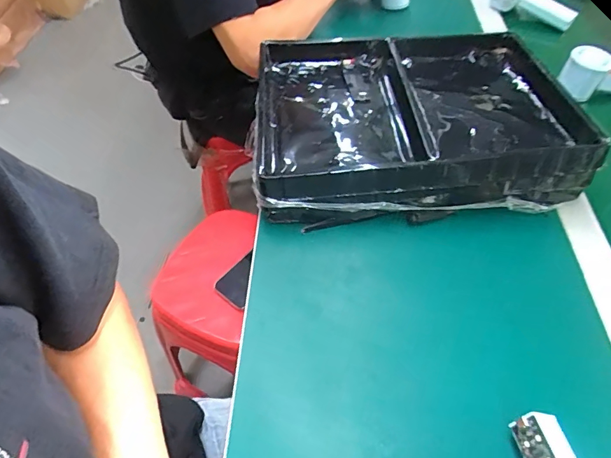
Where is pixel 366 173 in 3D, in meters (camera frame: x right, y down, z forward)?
(0.063, -0.057, 0.442)

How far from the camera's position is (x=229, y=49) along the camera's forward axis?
2.255ft

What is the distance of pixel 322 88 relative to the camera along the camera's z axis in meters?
0.602

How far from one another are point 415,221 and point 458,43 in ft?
1.093

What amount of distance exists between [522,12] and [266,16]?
50.0 centimetres

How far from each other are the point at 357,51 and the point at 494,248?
34.0cm

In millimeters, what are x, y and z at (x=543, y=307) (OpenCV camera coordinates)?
(256, 84, 455)

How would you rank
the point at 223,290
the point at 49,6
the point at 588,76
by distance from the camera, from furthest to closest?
the point at 49,6 → the point at 223,290 → the point at 588,76

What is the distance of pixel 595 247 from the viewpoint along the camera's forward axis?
52.5 cm

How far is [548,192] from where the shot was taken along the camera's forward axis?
0.478 metres

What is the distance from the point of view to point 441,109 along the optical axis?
1.853ft

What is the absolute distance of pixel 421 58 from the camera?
0.631m

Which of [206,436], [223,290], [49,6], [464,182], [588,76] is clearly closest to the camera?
[464,182]

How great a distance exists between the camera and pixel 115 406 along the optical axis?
33.6cm

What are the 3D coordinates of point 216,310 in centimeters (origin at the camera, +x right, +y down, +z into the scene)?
(-15.7, 14.3, 75.2)

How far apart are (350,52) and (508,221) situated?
323 mm

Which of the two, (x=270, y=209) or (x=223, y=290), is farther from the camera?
(x=223, y=290)

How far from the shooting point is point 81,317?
31.9 centimetres

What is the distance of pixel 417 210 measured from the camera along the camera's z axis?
18.62 inches

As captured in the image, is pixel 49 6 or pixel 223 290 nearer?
pixel 223 290

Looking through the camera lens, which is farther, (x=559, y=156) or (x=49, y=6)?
(x=49, y=6)

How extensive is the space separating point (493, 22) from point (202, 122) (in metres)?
0.657

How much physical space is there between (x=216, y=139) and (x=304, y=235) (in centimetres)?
62.0
